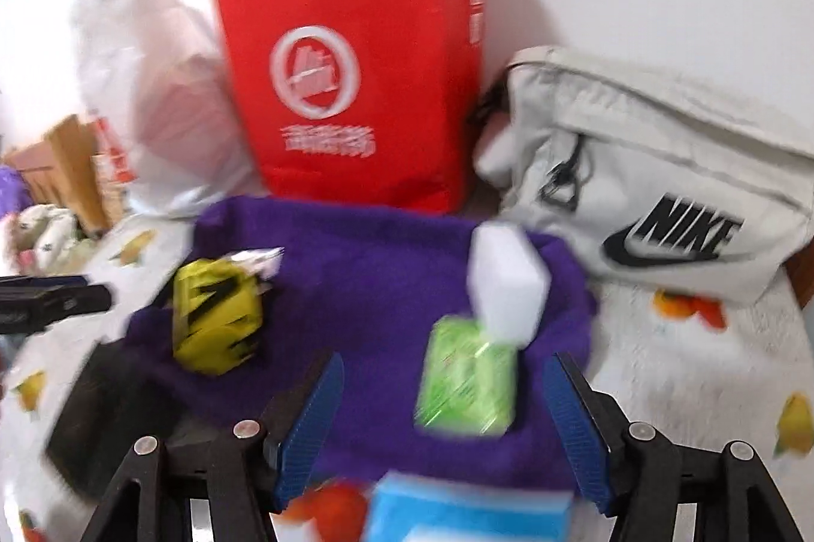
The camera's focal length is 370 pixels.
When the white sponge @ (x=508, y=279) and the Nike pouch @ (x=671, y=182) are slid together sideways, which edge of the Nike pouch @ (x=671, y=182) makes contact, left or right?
left
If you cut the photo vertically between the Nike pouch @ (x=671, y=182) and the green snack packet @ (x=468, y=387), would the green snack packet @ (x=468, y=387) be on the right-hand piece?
no
